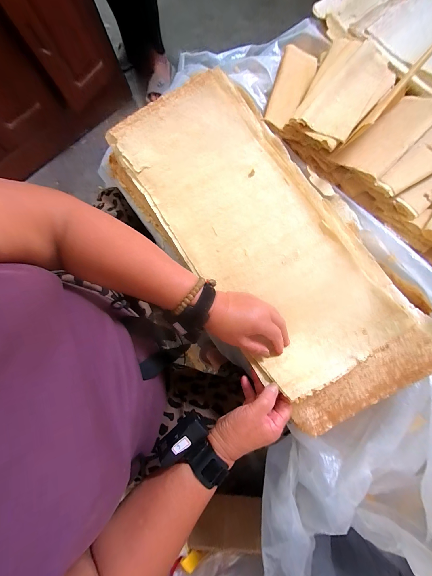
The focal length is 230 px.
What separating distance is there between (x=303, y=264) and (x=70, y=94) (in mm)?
1313

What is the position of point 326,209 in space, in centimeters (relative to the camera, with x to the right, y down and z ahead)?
(22.2, -15.3, 46.2)

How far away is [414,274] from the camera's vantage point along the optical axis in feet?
1.330

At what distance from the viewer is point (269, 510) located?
39.2cm

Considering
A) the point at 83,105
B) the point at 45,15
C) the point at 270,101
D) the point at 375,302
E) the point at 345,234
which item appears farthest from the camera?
the point at 83,105

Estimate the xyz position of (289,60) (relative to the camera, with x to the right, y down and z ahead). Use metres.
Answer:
(0.180, -0.540, 0.588)

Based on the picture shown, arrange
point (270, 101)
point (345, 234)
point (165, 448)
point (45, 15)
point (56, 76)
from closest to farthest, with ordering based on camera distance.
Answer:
point (165, 448) → point (345, 234) → point (270, 101) → point (45, 15) → point (56, 76)

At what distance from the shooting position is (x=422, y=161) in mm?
472

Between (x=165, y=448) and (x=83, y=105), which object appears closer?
(x=165, y=448)

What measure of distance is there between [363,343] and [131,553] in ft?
1.385

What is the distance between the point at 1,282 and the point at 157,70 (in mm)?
1476

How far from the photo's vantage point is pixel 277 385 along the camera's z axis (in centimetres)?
32.6

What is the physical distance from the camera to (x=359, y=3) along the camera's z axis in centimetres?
63.9

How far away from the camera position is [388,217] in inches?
18.76

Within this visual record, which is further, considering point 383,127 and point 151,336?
point 383,127

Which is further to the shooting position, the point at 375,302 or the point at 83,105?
the point at 83,105

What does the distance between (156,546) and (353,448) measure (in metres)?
0.303

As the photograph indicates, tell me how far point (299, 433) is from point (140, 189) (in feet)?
1.917

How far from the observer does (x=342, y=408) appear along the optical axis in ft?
1.153

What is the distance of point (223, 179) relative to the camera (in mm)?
487

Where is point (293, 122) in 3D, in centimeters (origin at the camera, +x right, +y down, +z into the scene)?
(16.3, -33.9, 49.9)

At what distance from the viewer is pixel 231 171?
0.490m

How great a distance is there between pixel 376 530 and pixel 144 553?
1.140 ft
